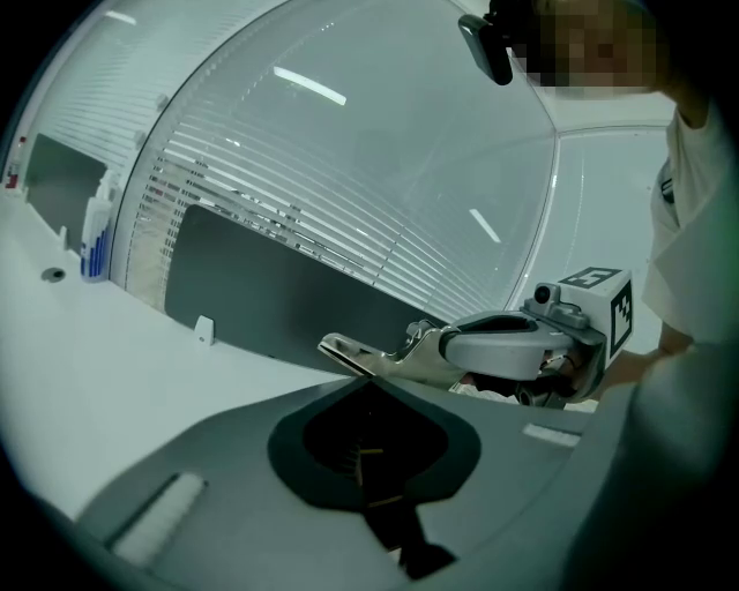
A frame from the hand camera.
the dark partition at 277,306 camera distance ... 307 mm
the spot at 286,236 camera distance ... 301 mm
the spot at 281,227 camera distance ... 294 mm
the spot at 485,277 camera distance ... 560 mm
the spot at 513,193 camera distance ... 491 mm
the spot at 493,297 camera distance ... 612 mm
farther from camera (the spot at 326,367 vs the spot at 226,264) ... the spot at 326,367
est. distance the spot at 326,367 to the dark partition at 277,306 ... 184 mm
